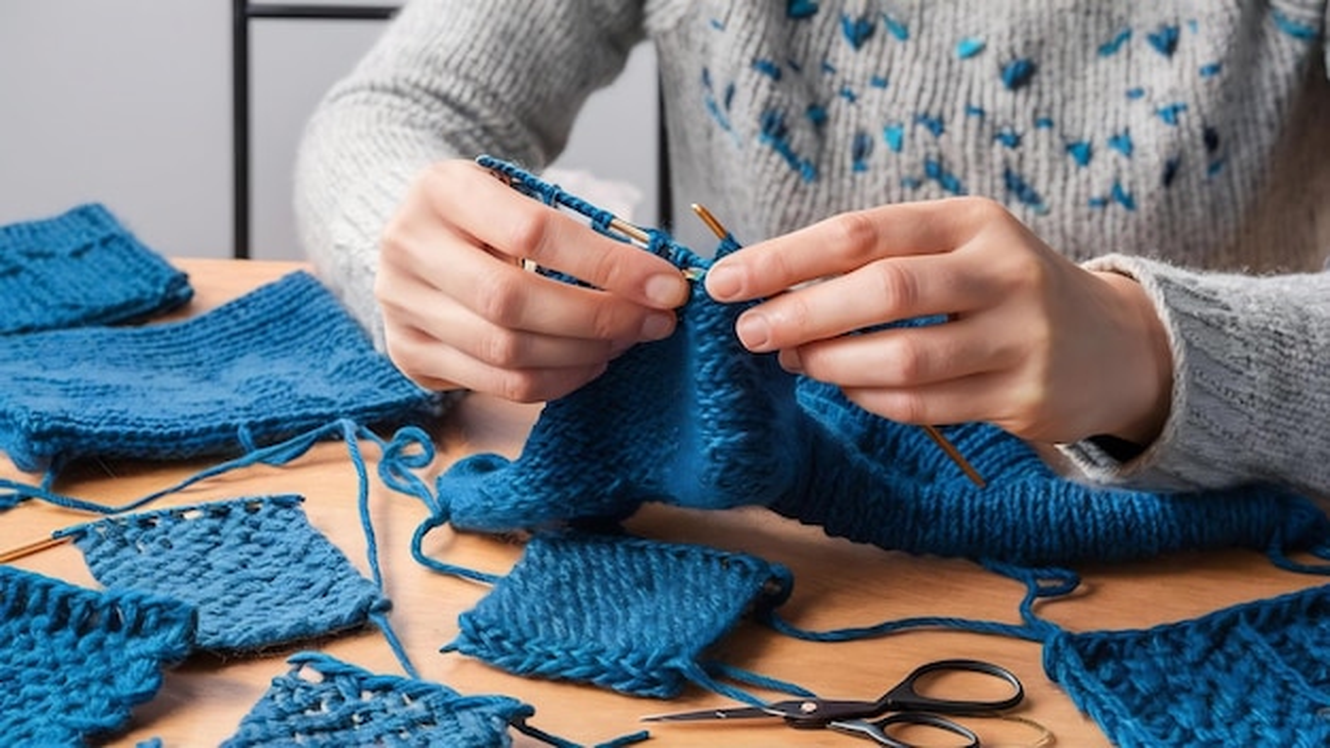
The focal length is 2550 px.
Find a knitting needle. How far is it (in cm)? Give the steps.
Pixel: (927, 428)
Opposite edges: (693, 205), (984, 485)
Size in the image = √((984 - 693)² + (485 - 205)²) = 404 px
True size ≈ 14.5 cm
Depth = focal length × true size / size in the image = 2550 × 14.5 / 404 = 91.5 cm
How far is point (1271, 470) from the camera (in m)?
1.002
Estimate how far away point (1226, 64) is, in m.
1.190
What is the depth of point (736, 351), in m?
0.919
